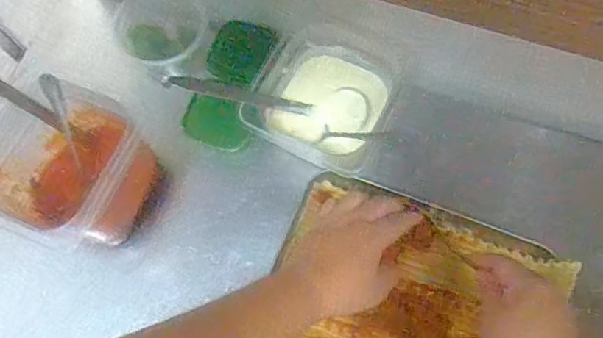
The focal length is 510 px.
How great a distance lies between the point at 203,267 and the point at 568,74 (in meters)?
0.489

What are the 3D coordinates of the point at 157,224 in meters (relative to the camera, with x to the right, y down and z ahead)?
(-0.170, 0.066, 0.617)

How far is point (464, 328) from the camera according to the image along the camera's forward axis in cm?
55.0

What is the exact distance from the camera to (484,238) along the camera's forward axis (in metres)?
0.588

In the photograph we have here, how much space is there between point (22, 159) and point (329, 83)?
1.160 feet

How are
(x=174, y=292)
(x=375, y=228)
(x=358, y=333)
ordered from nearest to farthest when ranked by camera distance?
(x=375, y=228) < (x=358, y=333) < (x=174, y=292)

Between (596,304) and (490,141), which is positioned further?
(490,141)

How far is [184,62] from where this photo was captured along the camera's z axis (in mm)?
649

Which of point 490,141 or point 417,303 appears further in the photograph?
point 490,141

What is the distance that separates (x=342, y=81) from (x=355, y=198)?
0.167 metres

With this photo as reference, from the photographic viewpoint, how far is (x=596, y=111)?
1.954 ft

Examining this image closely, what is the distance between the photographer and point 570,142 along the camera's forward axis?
607 millimetres

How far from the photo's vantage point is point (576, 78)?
59.7 cm

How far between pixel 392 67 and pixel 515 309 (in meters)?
0.296

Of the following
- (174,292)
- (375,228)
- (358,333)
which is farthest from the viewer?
(174,292)

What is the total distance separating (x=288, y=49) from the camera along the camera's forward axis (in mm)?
588

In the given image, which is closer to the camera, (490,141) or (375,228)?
(375,228)

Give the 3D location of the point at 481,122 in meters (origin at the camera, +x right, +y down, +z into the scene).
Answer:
(0.220, -0.057, 0.621)

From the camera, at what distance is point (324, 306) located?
459mm

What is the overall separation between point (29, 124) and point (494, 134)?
53.0 centimetres

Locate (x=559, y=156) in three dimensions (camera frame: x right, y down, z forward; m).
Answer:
(0.310, -0.015, 0.609)

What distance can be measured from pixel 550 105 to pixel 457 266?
22.9 centimetres

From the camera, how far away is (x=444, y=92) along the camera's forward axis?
2.006 feet
